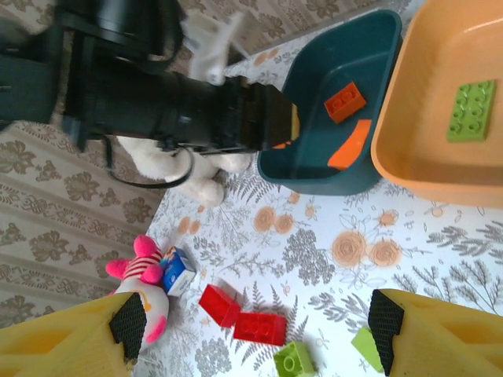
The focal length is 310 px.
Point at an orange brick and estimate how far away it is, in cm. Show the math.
Pixel: (348, 101)
Endpoints: (329, 114), (359, 93)
Apparent span = √((359 - 329)² + (114 - 93)²) = 37 px
Real span ≈ 4.8 cm
Distance from the camera = focal length × real span / apparent span = 310 × 4.8 / 37 = 40.2 cm
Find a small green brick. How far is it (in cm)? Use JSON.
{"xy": [468, 123], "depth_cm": 29.8}
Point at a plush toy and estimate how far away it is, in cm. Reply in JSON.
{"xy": [140, 272], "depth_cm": 52.9}
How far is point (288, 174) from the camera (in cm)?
44.7
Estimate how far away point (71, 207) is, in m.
0.664
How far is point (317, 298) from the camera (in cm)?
34.3
